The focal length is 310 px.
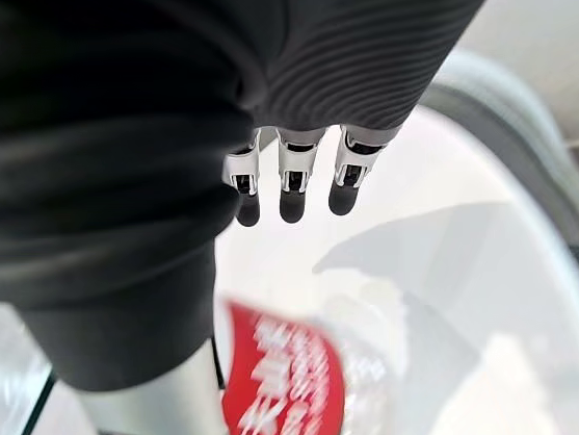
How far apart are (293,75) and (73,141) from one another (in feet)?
0.143

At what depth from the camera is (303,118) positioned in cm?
8.3

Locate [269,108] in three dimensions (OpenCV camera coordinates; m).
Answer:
(-0.005, -0.026, 0.077)

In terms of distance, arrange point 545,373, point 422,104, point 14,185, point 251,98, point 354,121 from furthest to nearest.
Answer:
point 422,104, point 545,373, point 354,121, point 251,98, point 14,185

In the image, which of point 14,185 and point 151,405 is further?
point 151,405

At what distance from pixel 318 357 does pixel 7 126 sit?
15.4 cm

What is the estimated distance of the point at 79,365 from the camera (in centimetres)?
5.7

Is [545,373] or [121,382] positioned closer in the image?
[121,382]

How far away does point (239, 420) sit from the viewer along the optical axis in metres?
0.123

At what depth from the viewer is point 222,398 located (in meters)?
0.124

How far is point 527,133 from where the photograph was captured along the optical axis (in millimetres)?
316

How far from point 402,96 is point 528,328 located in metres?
0.204

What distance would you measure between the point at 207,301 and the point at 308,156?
0.257ft

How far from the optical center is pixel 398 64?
0.228 ft

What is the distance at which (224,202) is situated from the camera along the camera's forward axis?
0.061m

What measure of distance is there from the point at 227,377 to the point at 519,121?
344 millimetres

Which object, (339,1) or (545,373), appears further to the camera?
(545,373)

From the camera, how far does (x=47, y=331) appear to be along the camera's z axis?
5.3cm

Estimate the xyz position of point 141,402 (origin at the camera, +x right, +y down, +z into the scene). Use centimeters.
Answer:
(-3.1, 3.8, 6.2)

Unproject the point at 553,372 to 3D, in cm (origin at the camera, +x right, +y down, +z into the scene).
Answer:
(16.1, 9.4, 19.0)

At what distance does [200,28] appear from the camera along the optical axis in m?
0.045

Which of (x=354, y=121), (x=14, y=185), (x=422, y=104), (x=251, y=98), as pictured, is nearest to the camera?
(x=14, y=185)
